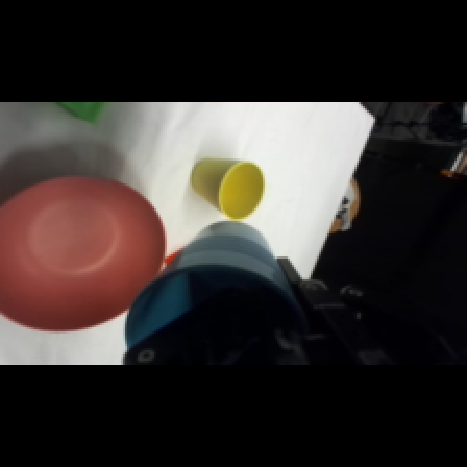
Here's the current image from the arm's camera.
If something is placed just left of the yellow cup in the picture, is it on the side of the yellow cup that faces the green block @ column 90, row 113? Yes.
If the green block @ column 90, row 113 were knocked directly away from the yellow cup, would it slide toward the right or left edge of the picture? Left.
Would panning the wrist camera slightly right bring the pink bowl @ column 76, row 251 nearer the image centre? No.
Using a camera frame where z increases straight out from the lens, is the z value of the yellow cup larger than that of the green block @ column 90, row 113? Yes.
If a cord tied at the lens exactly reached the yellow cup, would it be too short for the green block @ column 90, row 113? No.
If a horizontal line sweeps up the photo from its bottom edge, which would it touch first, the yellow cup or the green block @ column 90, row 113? The yellow cup.
